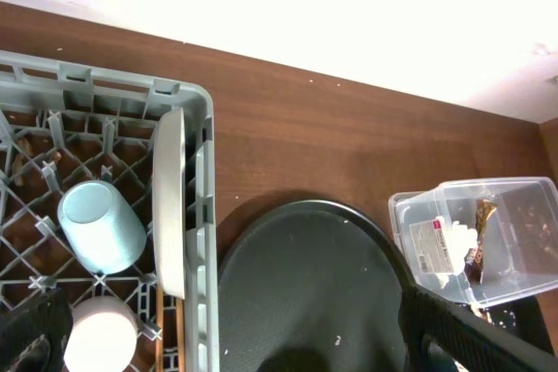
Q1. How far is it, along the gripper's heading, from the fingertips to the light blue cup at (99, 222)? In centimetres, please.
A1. 18.3cm

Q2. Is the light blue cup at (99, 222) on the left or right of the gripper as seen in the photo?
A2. Left

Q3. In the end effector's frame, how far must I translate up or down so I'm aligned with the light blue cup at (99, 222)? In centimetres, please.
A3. 8.8cm down

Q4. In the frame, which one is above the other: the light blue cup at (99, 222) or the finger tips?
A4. The light blue cup at (99, 222)

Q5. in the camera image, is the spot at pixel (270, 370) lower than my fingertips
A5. Yes

